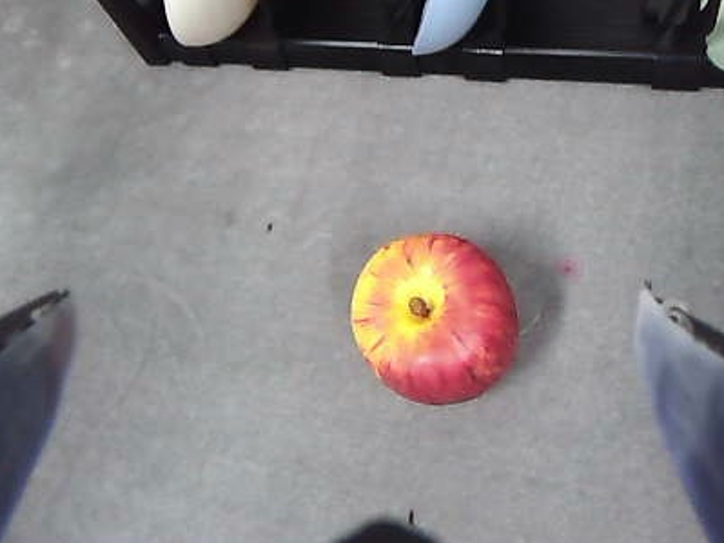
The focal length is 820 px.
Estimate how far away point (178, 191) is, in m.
0.473
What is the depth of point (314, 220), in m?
0.443
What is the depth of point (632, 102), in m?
0.435
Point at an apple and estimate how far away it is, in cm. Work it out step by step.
Position in the image: (434, 316)
Edge pixels: (434, 235), (434, 404)
Size in pixels = 404 - 235 = 169 px
Physical size ≈ 6.9 cm
Distance = focal length * physical size / size in pixels = 820 * 6.9 / 169 = 33.5 cm
